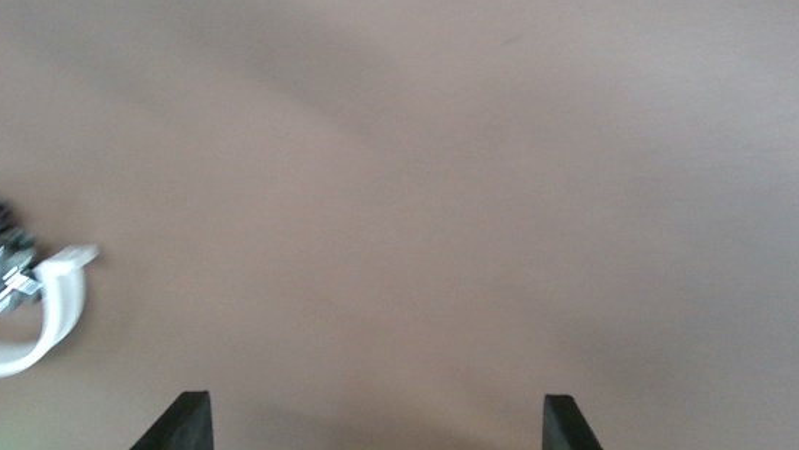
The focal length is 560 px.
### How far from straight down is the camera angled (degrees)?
26°

